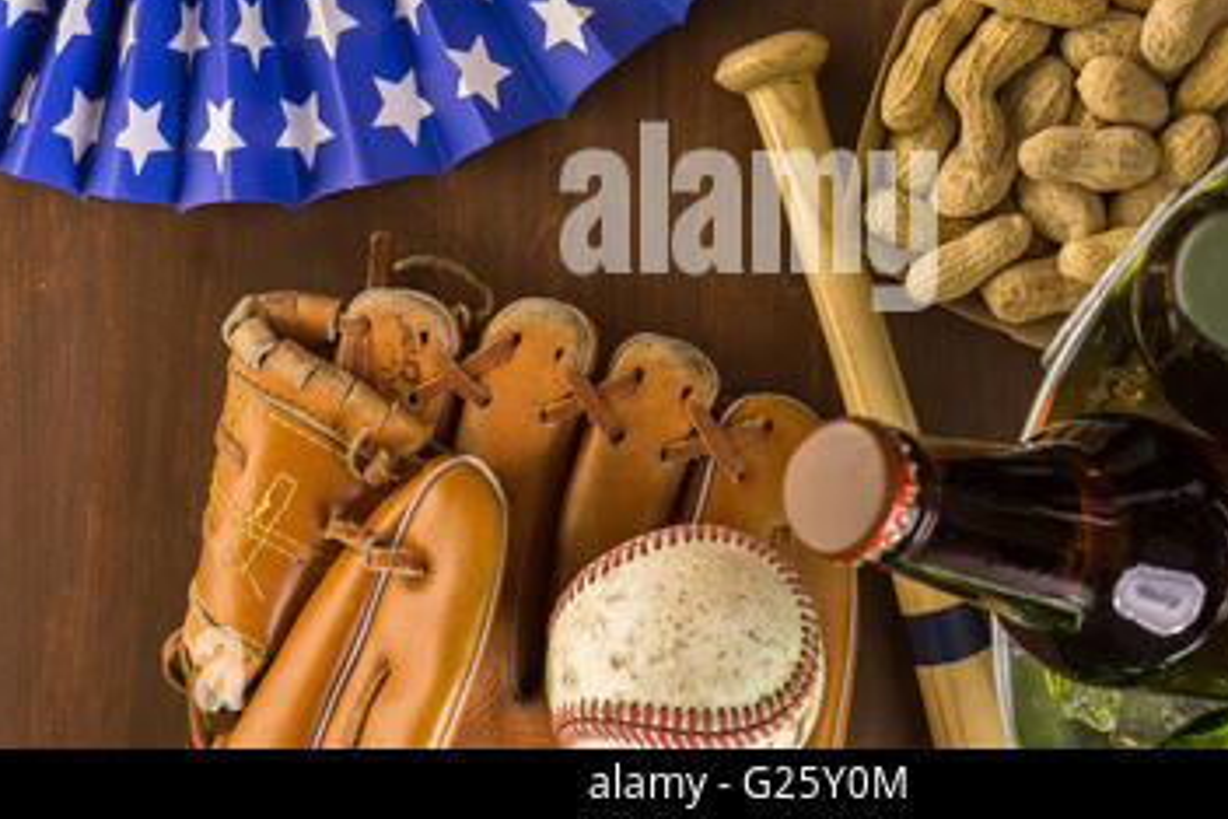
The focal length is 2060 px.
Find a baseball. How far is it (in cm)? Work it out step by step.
Position in the image: (687, 649)
Edges: (547, 656), (820, 638)
Apparent size = √((820 - 547)² + (656 - 638)²) = 274 px
Physical size ≈ 7.8 cm
Depth = focal length · physical size / apparent size = 2060 · 7.8 / 274 = 58.6 cm
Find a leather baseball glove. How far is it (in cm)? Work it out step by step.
Position in the image: (453, 512)
Edges: (194, 582), (809, 414)
Apparent size = √((809 - 194)² + (582 - 414)²) = 638 px
Physical size ≈ 20.0 cm
Depth = focal length · physical size / apparent size = 2060 · 20.0 / 638 = 64.6 cm
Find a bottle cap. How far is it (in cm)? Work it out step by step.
Position in the image: (851, 491)
Edges: (816, 551), (886, 432)
Apparent size = √((886 - 816)² + (551 - 432)²) = 138 px
Physical size ≈ 2.8 cm
Depth = focal length · physical size / apparent size = 2060 · 2.8 / 138 = 41.8 cm
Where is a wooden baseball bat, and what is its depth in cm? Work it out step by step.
Position in the image: (865, 369)
Edges: (767, 40), (977, 747)
Apparent size = √((977 - 767)² + (747 - 40)²) = 738 px
Physical size ≈ 22.7 cm
Depth = focal length · physical size / apparent size = 2060 · 22.7 / 738 = 63.4 cm
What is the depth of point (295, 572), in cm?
64.3
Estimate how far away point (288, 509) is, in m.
0.640
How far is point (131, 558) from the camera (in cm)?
68.8
